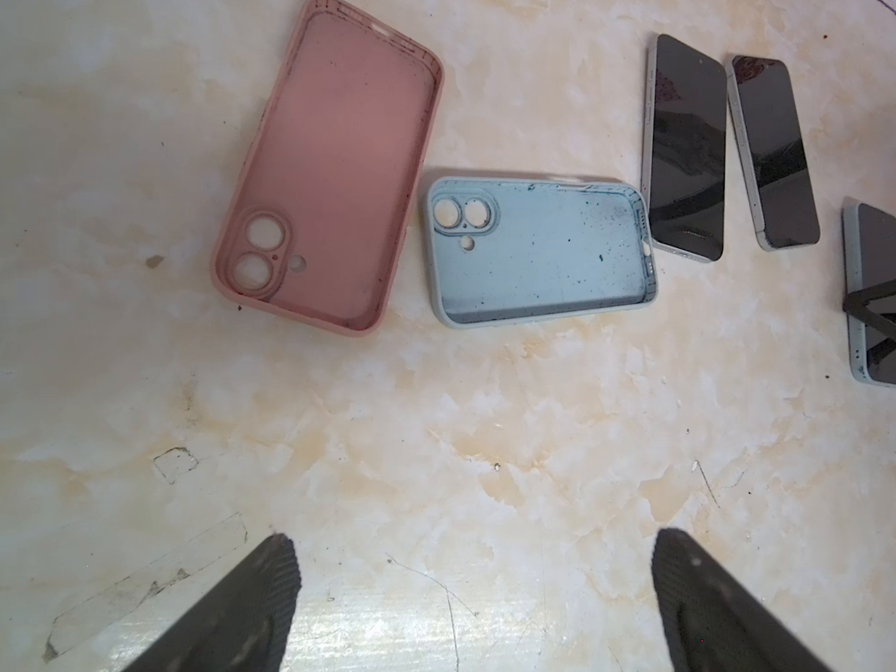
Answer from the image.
[request] What horizontal direction in the frame should the bare phone located at [684, 146] be shifted so that it lines up with the gripper?
[reply] Left.
[request] If the empty blue case located at [542, 258] stays put, which way does the bare phone located at [684, 146] go to reach it, right or left?
[reply] Left.
[request] On the screen, to get to the bare phone located at [684, 146], which vertical direction does the empty blue case located at [542, 258] need to take?
[reply] Up.
